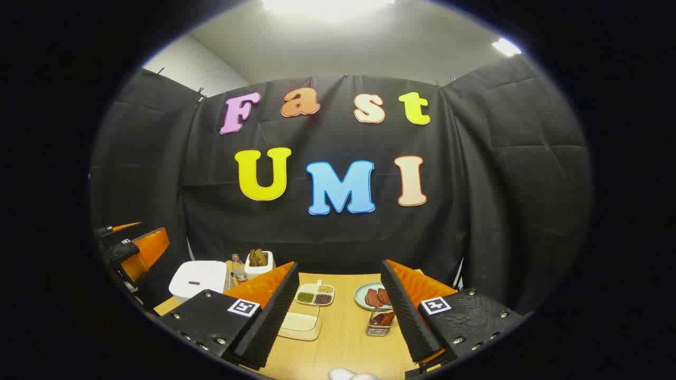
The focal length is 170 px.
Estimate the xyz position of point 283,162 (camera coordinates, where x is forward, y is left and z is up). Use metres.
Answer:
(0.860, 0.294, 0.186)

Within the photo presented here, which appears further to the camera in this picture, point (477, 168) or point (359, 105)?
point (359, 105)

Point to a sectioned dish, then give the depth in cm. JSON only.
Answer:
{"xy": [315, 294], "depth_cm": 59.8}

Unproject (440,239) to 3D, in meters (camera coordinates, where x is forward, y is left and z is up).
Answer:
(0.821, -0.579, -0.296)

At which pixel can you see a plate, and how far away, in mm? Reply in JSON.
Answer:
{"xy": [360, 295], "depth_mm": 585}

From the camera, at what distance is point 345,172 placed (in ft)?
2.86

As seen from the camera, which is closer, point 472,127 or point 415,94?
point 472,127

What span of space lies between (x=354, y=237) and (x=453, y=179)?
0.69m

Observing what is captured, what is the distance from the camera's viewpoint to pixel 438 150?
879 mm

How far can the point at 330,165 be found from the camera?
0.87 metres

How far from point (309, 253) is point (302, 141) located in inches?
27.09

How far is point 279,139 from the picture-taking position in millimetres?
862

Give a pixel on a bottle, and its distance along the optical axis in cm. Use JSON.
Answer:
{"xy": [238, 268], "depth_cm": 54.4}

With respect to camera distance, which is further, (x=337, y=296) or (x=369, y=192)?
(x=369, y=192)

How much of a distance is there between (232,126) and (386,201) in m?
1.06

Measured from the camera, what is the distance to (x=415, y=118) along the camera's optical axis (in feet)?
2.92

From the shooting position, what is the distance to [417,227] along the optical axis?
858mm

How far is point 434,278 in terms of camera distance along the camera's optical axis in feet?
2.65

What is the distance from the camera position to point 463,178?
2.611 ft

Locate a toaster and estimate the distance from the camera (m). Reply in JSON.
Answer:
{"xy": [259, 264], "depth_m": 0.592}

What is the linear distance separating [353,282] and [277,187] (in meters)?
0.66
